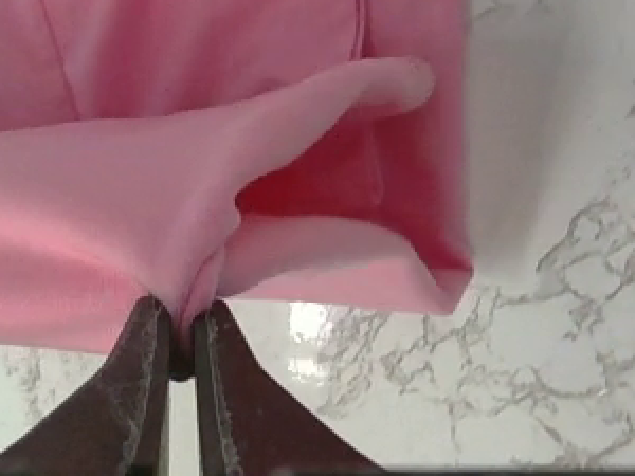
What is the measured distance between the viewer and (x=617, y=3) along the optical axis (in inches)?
10.83

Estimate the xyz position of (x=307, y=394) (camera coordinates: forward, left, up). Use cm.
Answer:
(35.1, 0.5, -6.5)

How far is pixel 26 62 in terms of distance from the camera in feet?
1.16

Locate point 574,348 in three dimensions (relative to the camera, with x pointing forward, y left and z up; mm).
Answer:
(309, -89, -38)

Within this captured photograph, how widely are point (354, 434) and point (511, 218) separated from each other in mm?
111

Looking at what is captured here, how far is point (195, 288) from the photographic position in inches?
5.35

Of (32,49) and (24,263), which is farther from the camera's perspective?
(32,49)

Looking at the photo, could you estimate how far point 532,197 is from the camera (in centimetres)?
30.0

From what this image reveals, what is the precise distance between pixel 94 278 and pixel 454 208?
0.590ft

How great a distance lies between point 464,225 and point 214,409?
0.735 ft

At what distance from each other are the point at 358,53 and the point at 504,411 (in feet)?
0.47

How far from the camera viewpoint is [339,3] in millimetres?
296

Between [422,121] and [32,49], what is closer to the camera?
[422,121]

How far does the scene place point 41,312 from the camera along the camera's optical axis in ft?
0.52

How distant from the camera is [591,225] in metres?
0.30

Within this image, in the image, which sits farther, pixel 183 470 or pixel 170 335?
pixel 183 470

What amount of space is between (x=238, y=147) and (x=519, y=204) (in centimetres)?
16.7

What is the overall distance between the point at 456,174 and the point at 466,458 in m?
0.11

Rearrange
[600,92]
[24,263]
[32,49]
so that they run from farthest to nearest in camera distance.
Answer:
1. [32,49]
2. [600,92]
3. [24,263]

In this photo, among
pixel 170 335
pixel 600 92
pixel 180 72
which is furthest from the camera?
pixel 180 72

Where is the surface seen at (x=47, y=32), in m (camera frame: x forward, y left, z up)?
(0.345, 0.117, 0.090)

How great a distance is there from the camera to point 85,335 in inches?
6.24

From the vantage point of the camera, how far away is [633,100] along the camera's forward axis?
28.1 centimetres
